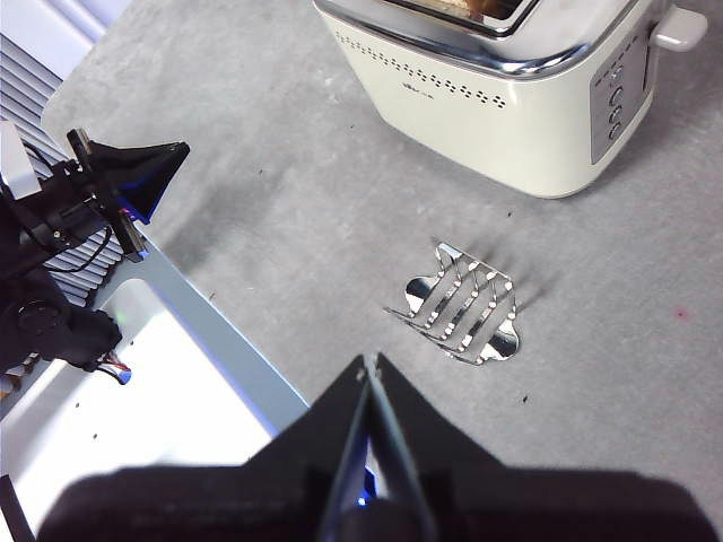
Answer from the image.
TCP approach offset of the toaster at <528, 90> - 0.226 m
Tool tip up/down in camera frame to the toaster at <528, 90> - up
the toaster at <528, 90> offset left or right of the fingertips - 0.096 m to the right
